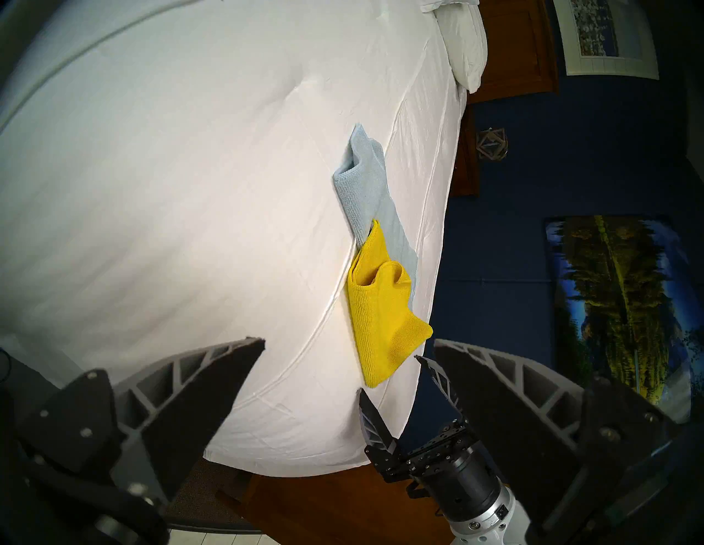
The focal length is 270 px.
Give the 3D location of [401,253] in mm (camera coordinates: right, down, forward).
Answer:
(84, -28, 427)

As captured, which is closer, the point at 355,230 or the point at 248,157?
the point at 248,157

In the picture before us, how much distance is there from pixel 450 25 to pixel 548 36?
3.052 feet

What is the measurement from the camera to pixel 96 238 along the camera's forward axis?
0.101 m

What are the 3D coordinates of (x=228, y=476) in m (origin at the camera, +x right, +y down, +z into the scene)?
(-0.521, 0.883, 1.003)

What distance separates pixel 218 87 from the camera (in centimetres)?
14.6

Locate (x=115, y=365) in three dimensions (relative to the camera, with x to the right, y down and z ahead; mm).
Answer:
(-117, 47, 113)

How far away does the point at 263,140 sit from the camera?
0.183 metres

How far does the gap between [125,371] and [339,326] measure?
182 mm

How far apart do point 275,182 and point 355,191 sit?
105 mm

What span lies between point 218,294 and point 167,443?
10.3 cm

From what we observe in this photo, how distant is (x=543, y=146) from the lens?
166.6 centimetres

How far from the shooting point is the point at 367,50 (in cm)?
37.2

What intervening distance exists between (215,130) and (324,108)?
0.150m

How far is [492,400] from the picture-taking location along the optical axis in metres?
0.074

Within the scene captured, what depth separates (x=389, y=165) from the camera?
41.9 centimetres

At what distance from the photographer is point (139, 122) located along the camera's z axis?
4.29 inches

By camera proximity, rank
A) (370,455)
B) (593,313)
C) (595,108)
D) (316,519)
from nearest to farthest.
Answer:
(370,455), (316,519), (593,313), (595,108)

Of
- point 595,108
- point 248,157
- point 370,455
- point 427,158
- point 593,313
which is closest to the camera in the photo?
point 248,157

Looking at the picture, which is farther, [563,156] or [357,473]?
[563,156]

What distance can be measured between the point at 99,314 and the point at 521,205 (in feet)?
6.611

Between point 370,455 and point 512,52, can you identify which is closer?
point 370,455

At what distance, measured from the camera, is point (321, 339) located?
24.4 centimetres
